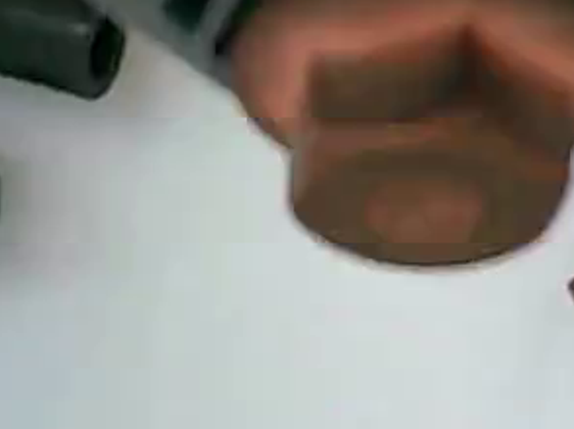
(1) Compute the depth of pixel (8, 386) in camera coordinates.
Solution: 27.9 centimetres
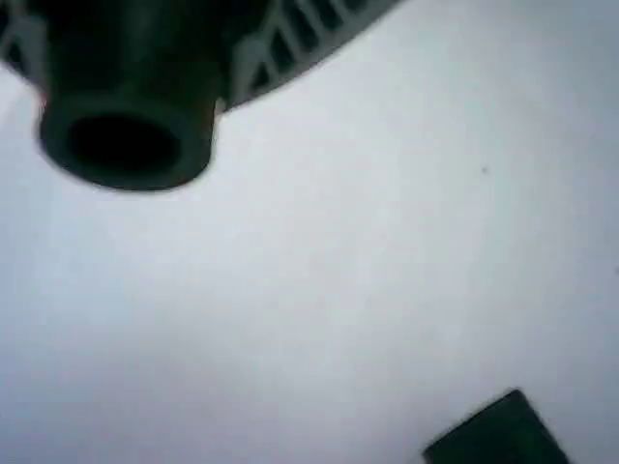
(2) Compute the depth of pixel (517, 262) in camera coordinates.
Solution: 19.8 centimetres
